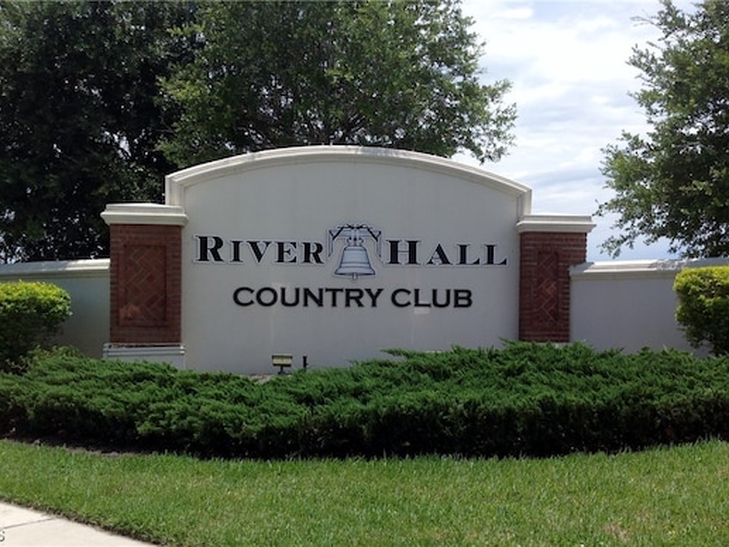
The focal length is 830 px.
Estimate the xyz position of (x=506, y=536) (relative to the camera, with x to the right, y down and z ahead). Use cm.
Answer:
(89, 165, 522)

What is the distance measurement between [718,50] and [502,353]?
7695mm

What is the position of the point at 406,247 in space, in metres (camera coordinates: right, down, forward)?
(0.62, -0.38, 12.27)

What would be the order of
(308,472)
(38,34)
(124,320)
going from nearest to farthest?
(308,472), (124,320), (38,34)

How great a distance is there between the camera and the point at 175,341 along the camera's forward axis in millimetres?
11492

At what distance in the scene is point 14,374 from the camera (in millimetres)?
10542

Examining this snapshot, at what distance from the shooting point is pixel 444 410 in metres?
7.52

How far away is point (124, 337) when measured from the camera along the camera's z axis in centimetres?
1135

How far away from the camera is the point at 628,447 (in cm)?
771

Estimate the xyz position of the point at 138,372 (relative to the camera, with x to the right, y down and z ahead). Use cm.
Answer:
(-239, 105, 883)

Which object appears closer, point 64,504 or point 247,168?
point 64,504

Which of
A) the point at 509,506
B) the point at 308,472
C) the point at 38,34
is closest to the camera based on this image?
the point at 509,506

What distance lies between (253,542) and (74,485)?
2.14 metres

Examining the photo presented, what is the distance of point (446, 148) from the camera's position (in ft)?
57.9

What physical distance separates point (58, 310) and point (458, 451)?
6.38 m

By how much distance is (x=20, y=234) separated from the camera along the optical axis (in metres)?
17.5

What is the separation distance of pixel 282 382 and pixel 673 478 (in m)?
3.76

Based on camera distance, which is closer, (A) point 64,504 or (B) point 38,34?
(A) point 64,504

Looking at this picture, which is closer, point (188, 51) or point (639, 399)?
point (639, 399)

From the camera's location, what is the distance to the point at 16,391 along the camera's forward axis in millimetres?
8913

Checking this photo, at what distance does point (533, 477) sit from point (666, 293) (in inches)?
237

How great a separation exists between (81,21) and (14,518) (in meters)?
13.1

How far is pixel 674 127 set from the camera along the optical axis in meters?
14.1
